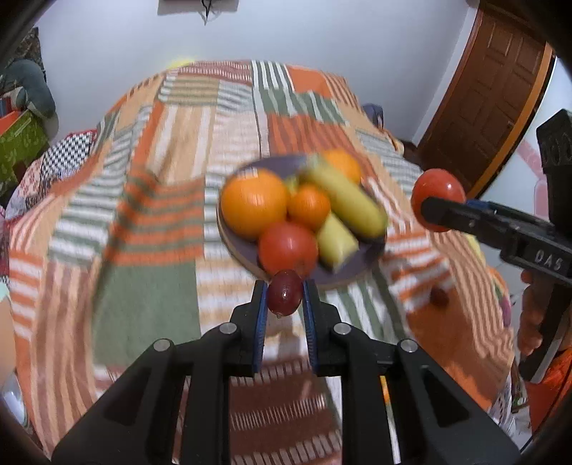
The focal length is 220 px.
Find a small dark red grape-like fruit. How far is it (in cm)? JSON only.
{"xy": [285, 293], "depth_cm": 11.2}
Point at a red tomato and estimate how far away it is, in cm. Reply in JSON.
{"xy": [288, 249], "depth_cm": 16.8}
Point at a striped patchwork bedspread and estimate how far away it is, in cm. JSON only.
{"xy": [143, 286], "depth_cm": 16.5}
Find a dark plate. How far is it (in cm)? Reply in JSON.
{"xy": [240, 247], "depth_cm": 19.8}
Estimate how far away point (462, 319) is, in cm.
19.5
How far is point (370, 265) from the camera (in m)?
0.210
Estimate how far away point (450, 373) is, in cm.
14.0
